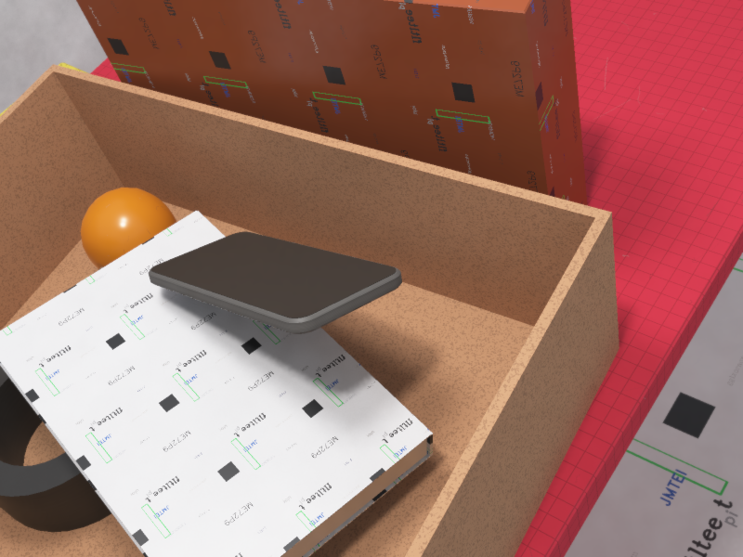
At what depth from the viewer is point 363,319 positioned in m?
0.616

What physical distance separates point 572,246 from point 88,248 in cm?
32.5

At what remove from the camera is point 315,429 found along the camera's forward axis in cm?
51.2

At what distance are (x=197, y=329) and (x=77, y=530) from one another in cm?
13.9

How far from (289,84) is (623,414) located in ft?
0.877

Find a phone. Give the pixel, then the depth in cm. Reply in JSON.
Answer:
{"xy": [276, 280], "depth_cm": 50.4}

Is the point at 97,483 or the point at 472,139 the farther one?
the point at 472,139

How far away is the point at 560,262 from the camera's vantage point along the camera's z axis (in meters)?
0.518

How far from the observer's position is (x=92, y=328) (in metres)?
0.560

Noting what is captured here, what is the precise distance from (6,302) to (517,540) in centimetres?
39.4

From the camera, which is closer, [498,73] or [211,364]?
[498,73]

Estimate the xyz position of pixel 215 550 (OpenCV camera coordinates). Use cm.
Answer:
(-7.6, 13.2, 47.2)

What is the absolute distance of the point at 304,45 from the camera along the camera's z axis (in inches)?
21.06

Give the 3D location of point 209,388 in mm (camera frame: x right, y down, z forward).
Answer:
(-88, 60, 531)

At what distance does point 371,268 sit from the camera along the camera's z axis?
0.498 metres

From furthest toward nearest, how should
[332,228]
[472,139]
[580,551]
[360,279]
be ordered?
[580,551], [332,228], [472,139], [360,279]

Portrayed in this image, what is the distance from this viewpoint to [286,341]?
0.548 metres

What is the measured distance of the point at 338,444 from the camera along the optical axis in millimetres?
506
